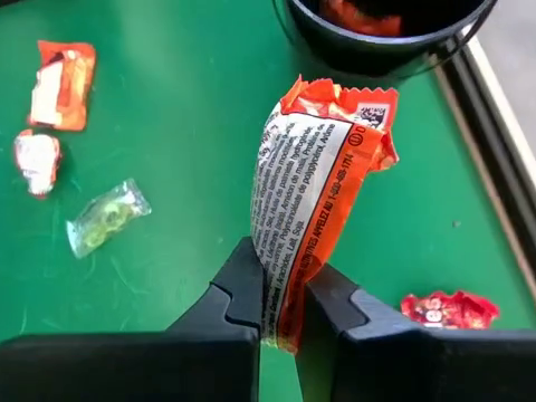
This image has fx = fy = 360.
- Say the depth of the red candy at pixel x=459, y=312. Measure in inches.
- 10.7 inches
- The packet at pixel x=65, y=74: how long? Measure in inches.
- 3.2 inches
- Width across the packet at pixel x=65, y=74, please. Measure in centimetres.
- 4.6 centimetres
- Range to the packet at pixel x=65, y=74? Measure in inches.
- 13.2 inches
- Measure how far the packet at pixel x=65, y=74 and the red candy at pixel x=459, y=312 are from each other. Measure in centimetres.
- 39.3 centimetres
